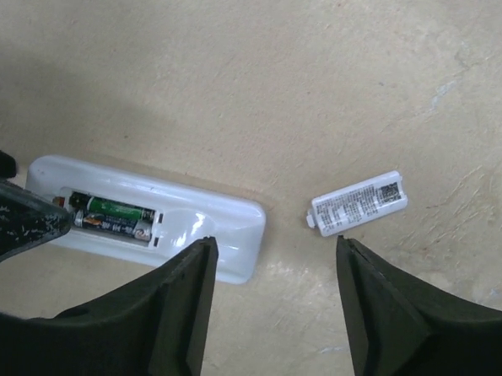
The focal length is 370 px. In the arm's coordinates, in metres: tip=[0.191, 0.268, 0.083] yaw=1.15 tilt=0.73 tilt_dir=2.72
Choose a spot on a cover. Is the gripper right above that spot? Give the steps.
Cover: at (359, 202)
Spot straight below the gripper: (278, 212)
Gap right in the picture ≈ 0.048 m
Gap up in the picture ≈ 0.006 m
Picture right, in the arm's axes = (cos(yaw), sin(yaw)) = (cos(1.15), sin(1.15)) = (0.408, 0.913)
Picture up, in the arm's axes = (-sin(yaw), cos(yaw)) = (-0.913, 0.408)
Move = gap right * picture right + gap up * picture up = 0.048 * (0.408, 0.913) + 0.006 * (-0.913, 0.408) = (0.014, 0.046) m
Target = tip + move = (0.191, 0.268) + (0.014, 0.046) = (0.205, 0.314) m
Length of the move = sqrt(0.014^2 + 0.046^2) = 0.048 m
Lined up (within 0.02 m)? 0.048 >= 0.02, so no
